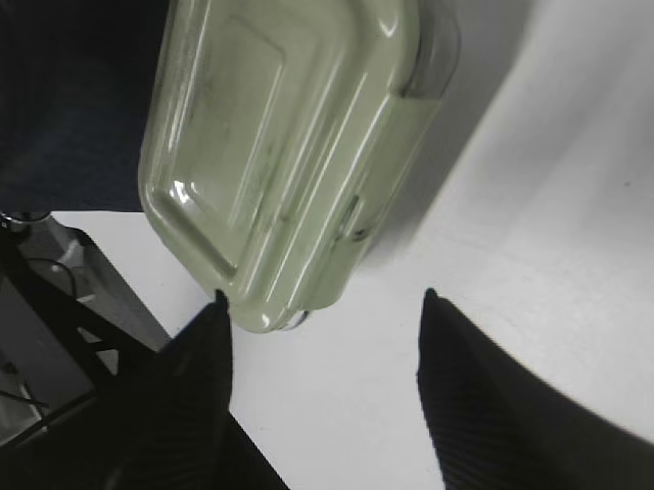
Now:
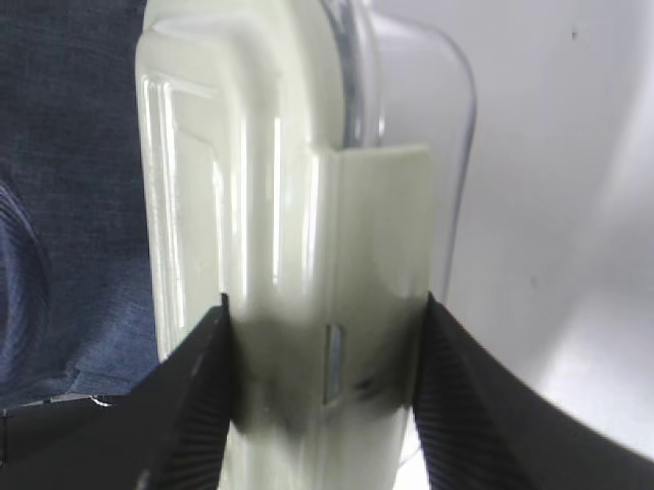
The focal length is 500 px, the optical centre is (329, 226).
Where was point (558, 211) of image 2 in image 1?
[564, 24]
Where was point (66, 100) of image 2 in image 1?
out of view
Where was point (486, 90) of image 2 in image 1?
out of view
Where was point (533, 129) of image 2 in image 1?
out of view
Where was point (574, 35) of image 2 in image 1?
out of view
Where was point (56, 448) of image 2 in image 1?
on the gripper
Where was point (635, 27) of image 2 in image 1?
out of view
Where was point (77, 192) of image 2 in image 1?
out of view
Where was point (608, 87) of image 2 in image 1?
out of view
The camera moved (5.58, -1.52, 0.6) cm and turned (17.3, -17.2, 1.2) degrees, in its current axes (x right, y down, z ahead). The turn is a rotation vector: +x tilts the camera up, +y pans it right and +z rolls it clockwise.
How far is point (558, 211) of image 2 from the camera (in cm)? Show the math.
In image 1: (564, 24)
Lens distortion: small
With the camera's turn undone = (564, 24) rotated by (-17.3, 17.2, -1.2) degrees = (750, 155)
Shift in x = 750 − 558 = 192 px
Pixels from centre = 750 − 329 = 421 px
Depth = (focal length × move right − pixels from centre × move ahead) / shift = (500 × 5.58 − 421 × 0.6) / 192 = (2790 − 252.6) / 192 = 2537.4 / 192 = 13.2 cm
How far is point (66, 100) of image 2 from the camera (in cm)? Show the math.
In image 1: out of view, so can't triangulate
Estimated depth ≈ 20.8 cm
